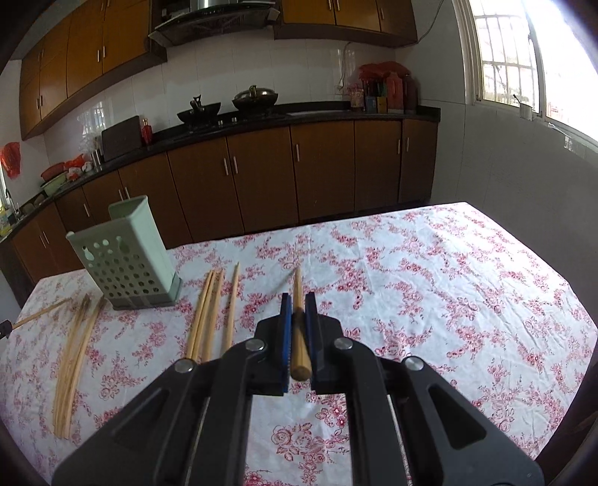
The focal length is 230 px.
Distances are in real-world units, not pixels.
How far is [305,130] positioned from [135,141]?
4.624 ft

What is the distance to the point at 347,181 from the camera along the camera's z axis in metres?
1.516

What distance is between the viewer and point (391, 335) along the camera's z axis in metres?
0.222

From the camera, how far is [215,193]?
1.364 metres

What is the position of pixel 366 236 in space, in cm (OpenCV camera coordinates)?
(12.1, -1.3, 39.1)

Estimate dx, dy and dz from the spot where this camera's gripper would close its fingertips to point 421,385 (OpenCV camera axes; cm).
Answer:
(3.8, 0.8, -7.5)

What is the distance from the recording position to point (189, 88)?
137.4cm

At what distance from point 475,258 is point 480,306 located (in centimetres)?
11.7

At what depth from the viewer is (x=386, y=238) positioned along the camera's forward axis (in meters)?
0.382

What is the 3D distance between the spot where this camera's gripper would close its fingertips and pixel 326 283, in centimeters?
17.9

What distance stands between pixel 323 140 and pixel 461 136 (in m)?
1.026

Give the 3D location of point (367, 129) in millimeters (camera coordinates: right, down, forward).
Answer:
(460, -755, 1333)

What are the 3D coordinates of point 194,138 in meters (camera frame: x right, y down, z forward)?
(-0.608, -0.615, 1.146)

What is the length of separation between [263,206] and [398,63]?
5.775 ft

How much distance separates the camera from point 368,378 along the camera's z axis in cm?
6.0

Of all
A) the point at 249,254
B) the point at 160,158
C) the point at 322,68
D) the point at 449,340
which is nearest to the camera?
the point at 449,340

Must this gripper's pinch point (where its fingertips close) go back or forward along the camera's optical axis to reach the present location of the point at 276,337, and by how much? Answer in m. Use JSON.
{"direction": "back", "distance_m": 0.044}

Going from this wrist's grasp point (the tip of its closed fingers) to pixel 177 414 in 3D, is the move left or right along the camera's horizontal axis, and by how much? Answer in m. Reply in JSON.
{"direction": "left", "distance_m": 0.035}

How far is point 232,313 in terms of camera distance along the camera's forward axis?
10.31 inches

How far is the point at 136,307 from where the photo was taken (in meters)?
0.272

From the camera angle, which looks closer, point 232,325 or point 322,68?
point 232,325

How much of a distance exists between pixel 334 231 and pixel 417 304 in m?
0.201

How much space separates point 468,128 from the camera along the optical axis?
3.657 ft

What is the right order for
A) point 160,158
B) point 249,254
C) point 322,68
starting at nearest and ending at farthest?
point 249,254 < point 160,158 < point 322,68

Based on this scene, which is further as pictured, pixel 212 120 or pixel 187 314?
pixel 212 120

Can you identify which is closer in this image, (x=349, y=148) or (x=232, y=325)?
(x=232, y=325)

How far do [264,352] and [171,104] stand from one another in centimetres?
203.9
